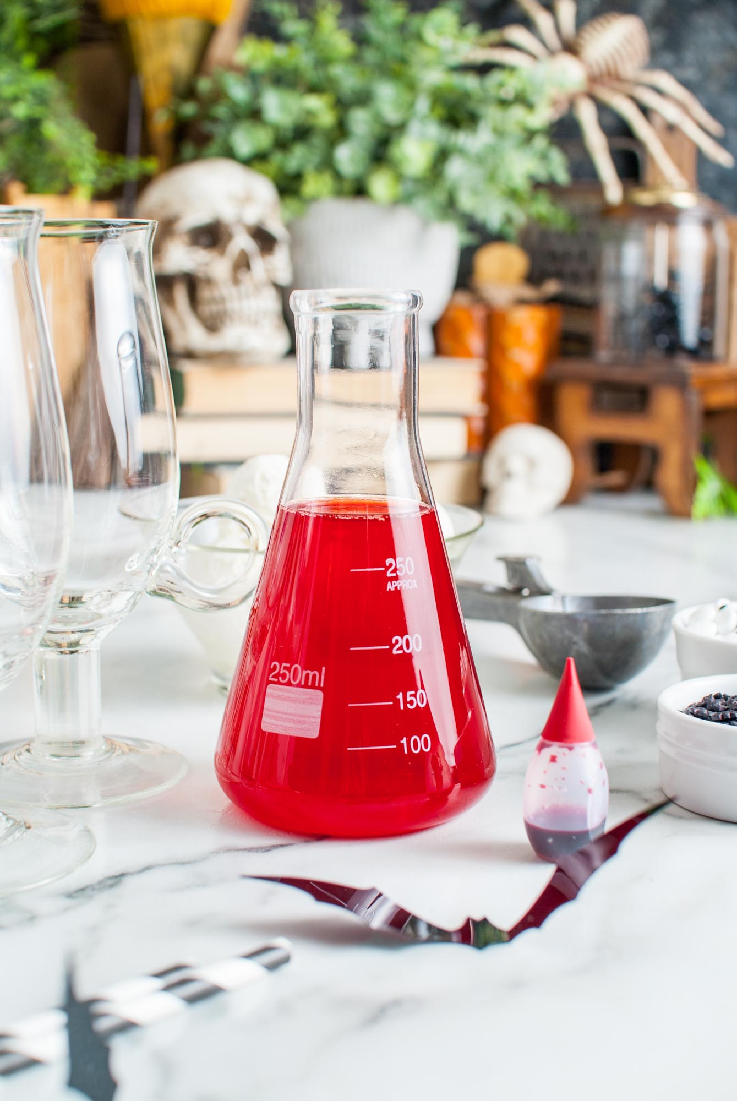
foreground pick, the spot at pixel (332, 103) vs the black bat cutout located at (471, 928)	black bat cutout located at (471, 928)
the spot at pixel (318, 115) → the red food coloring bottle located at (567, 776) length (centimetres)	68.2
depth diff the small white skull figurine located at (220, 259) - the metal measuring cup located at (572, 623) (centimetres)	40.5
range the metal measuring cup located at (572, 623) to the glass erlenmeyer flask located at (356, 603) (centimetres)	14.2
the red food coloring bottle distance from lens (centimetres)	46.6
